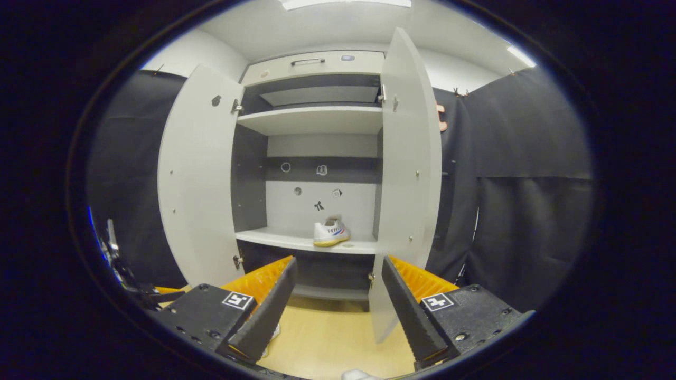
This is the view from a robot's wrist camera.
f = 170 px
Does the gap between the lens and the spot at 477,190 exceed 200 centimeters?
no
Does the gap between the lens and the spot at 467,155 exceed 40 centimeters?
yes
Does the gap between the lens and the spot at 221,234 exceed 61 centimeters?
no
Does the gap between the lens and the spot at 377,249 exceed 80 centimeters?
no
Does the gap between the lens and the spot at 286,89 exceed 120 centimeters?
no
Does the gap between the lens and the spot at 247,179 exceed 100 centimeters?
no
